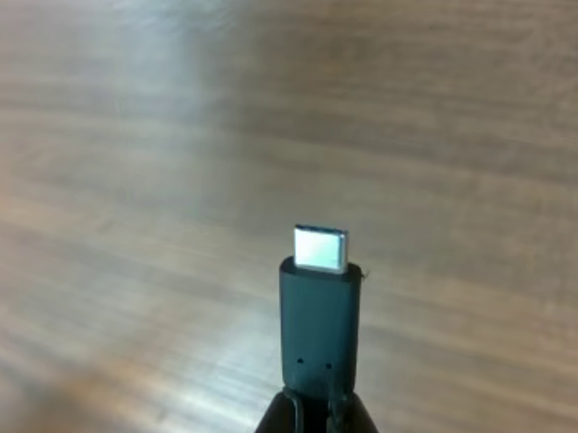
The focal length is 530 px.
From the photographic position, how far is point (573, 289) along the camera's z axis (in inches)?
7.74

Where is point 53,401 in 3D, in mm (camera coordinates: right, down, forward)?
(-145, 114, 335)

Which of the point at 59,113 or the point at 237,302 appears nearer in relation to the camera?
the point at 237,302

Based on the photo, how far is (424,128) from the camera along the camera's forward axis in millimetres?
209

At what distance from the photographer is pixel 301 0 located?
8.70 inches

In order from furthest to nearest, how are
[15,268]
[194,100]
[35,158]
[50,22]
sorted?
[15,268]
[35,158]
[50,22]
[194,100]

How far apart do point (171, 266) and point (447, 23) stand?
0.567 feet

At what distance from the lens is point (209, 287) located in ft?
0.880

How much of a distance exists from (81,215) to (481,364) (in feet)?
0.712

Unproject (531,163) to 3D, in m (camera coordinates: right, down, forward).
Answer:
(0.091, -0.020, 0.195)

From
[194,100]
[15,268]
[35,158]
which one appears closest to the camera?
[194,100]

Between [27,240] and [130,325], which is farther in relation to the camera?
[27,240]

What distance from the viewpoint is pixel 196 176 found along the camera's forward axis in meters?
0.259

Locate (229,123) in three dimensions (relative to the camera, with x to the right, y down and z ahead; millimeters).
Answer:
(-27, -42, 246)

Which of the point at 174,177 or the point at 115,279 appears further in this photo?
the point at 115,279

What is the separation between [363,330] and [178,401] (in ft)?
0.391

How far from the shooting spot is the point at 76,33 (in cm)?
27.3

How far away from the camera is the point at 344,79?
8.64 inches

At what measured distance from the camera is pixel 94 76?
273mm

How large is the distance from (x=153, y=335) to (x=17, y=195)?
0.115 m

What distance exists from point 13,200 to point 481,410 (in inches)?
10.78

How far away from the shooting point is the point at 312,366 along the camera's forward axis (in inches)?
3.44

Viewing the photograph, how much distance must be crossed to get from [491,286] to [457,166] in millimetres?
50
